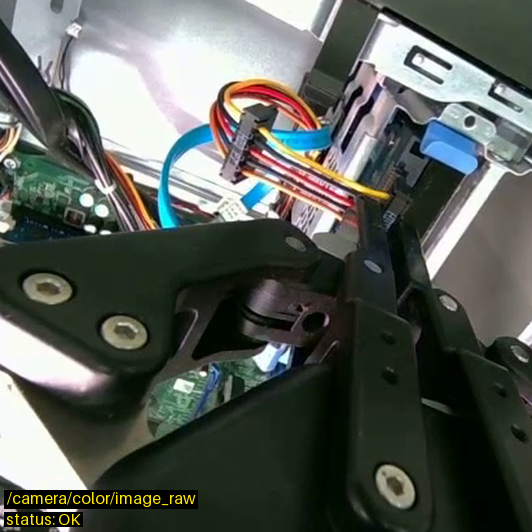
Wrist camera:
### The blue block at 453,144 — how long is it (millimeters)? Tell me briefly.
Around 18 millimetres long.

